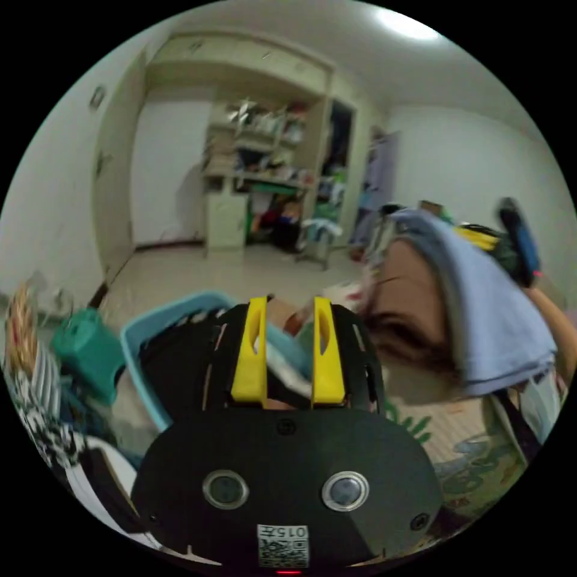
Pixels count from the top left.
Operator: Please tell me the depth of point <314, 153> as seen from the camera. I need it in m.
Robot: 1.55 m
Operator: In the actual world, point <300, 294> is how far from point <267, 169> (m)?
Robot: 1.36 m
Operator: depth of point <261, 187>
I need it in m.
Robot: 1.54 m
